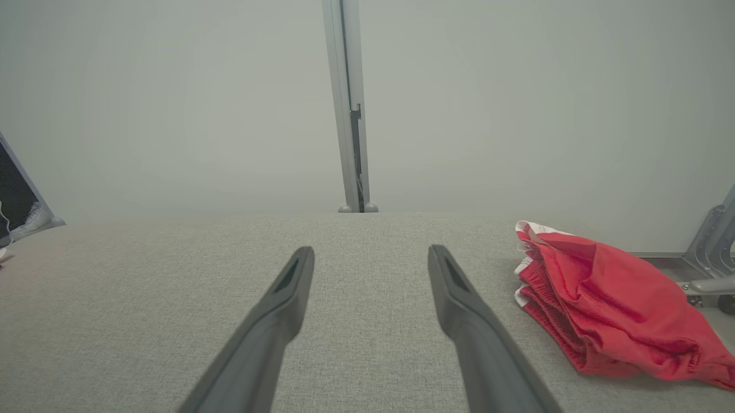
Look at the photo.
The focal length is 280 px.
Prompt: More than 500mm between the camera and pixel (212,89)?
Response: Yes.

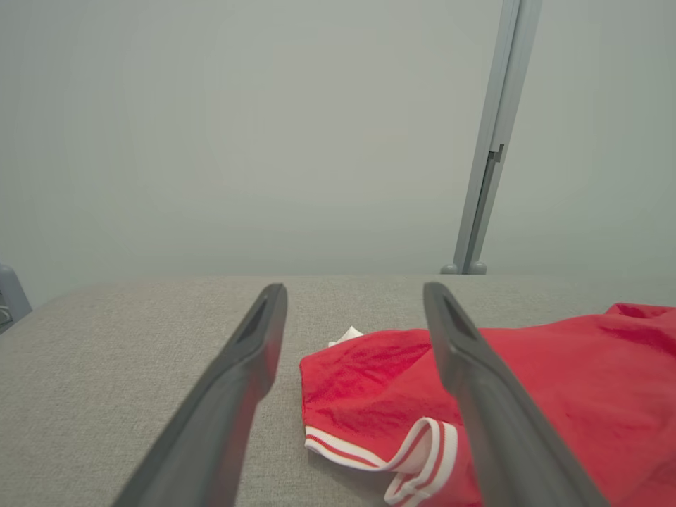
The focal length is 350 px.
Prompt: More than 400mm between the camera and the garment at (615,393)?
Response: No.

